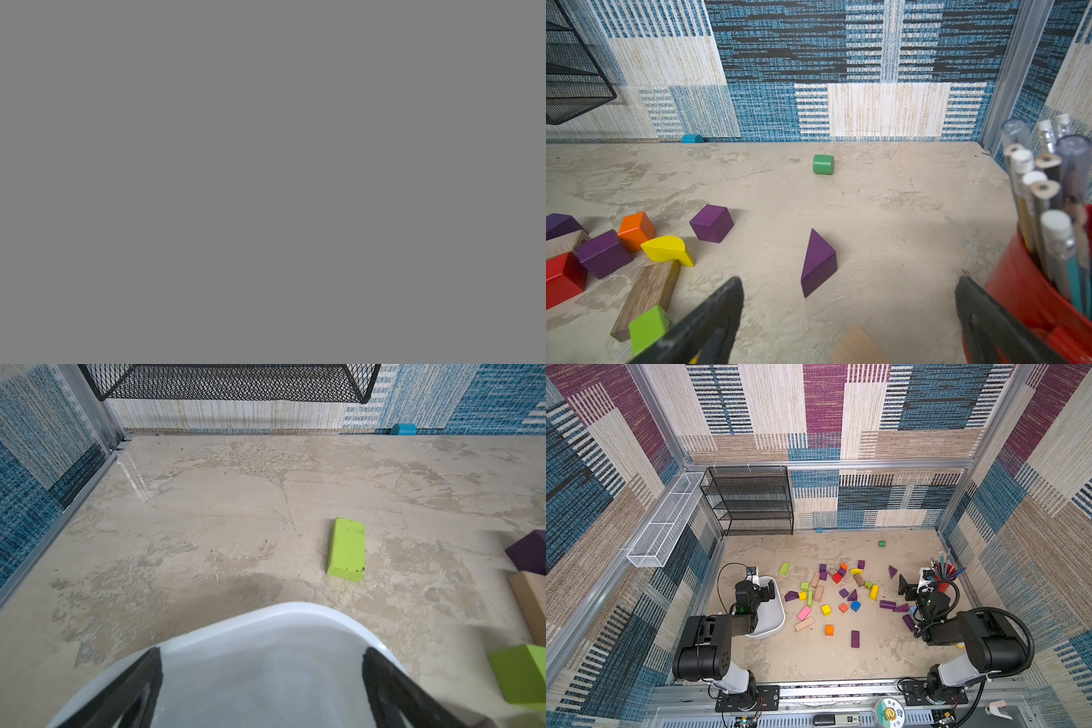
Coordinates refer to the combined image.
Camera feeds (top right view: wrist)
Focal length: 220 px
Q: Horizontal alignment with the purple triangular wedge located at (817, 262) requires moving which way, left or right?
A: left
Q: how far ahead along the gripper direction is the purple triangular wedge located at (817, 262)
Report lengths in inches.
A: 3.3
